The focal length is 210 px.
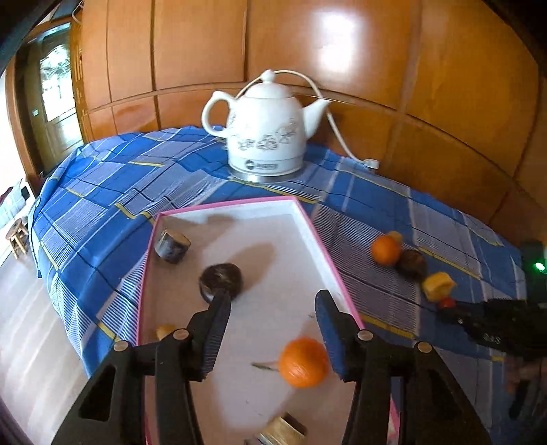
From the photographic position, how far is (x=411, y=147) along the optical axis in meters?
0.37

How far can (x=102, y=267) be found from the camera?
0.19 meters

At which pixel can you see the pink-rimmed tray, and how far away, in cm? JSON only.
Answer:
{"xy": [285, 239], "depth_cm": 26.1}

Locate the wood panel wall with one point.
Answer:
[341,51]

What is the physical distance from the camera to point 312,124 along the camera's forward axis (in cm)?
32.7

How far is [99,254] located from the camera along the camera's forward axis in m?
0.20

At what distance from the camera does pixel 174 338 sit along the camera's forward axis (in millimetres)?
70

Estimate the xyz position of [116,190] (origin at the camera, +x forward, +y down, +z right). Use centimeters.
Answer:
(34.7, -10.2, -32.8)

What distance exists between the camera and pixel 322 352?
0.14 m

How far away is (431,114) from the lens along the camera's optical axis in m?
0.30

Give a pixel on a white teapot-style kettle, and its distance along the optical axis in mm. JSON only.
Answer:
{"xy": [265, 131], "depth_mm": 300}

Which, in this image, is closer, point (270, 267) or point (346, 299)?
point (346, 299)

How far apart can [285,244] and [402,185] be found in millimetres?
351

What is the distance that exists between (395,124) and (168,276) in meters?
0.51

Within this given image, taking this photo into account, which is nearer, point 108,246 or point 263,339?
point 263,339

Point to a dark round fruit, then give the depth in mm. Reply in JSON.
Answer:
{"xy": [222, 282], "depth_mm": 186}

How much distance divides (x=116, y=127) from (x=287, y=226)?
1.03 metres

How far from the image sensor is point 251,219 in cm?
28.4

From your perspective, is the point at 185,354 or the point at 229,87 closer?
the point at 185,354

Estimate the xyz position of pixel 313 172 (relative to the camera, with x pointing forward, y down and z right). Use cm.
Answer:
(40.2, -13.3, 8.3)

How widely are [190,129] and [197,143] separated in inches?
4.99
